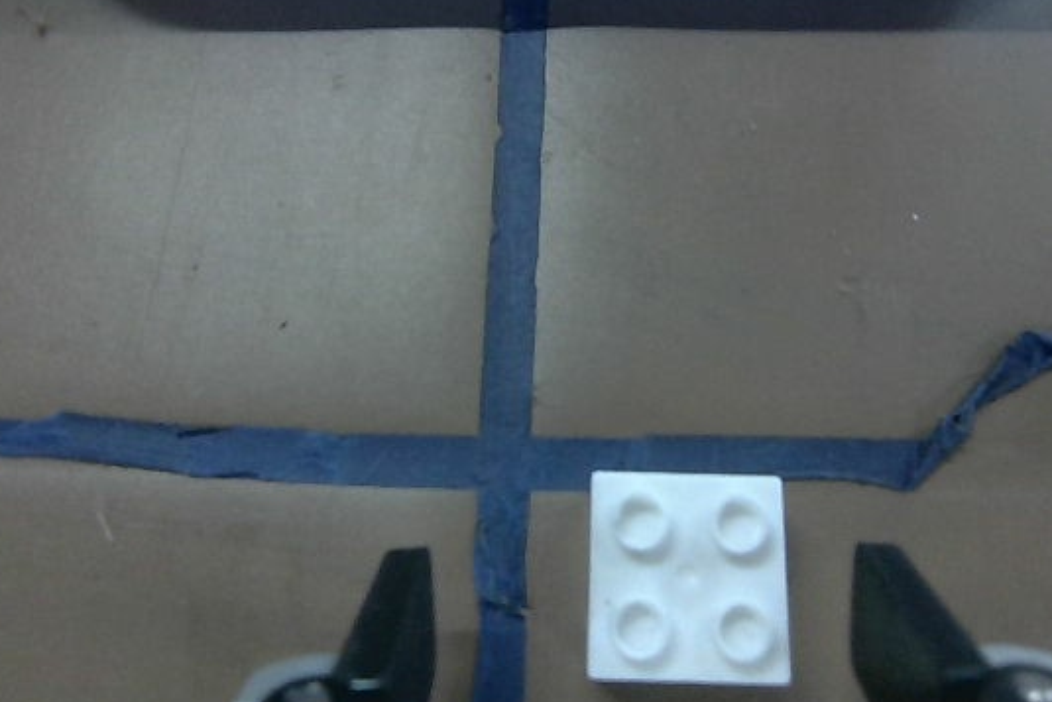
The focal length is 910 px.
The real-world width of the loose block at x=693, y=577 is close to 3.2 cm.
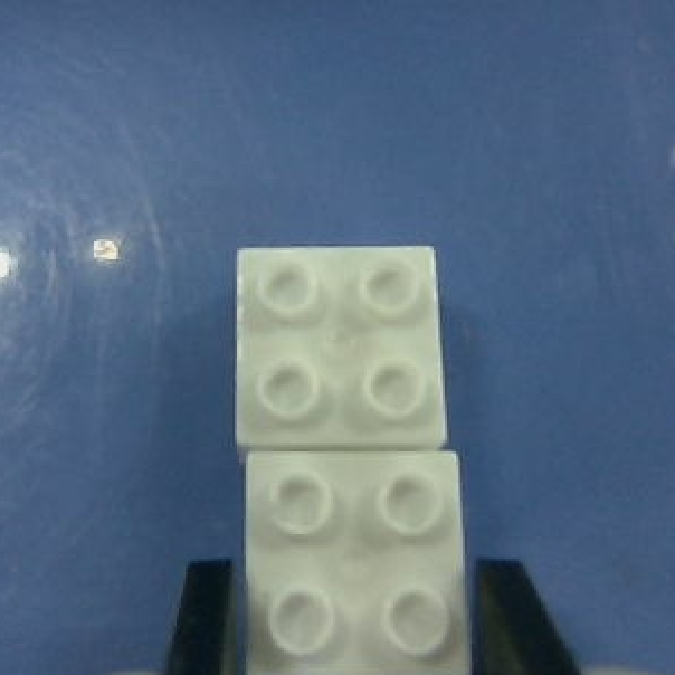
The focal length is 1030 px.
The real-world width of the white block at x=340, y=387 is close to 3.2 cm.
